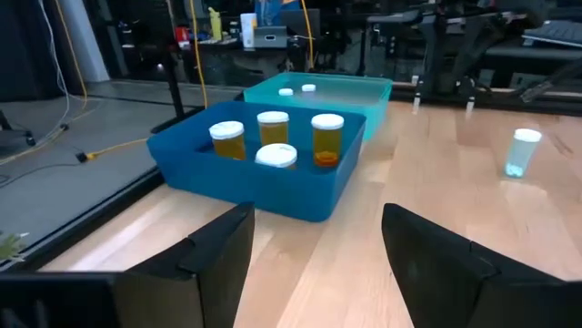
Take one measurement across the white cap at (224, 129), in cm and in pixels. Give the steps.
Real span: about 4.4 cm
Opposite edges: (209, 131), (243, 128)
Span in pixels = sqrt((243 - 209)^2 + (131 - 128)^2) = 34 px
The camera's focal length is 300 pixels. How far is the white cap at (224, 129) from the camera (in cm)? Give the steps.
Depth = focal length * real span / span in pixels = 300 * 4.4 / 34 = 38.8 cm
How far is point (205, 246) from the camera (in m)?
0.07
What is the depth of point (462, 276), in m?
0.06
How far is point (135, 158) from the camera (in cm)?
217.8
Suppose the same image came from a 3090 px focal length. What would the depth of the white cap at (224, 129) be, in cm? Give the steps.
Depth = focal length * real span / span in pixels = 3090 * 4.4 / 34 = 399.9 cm
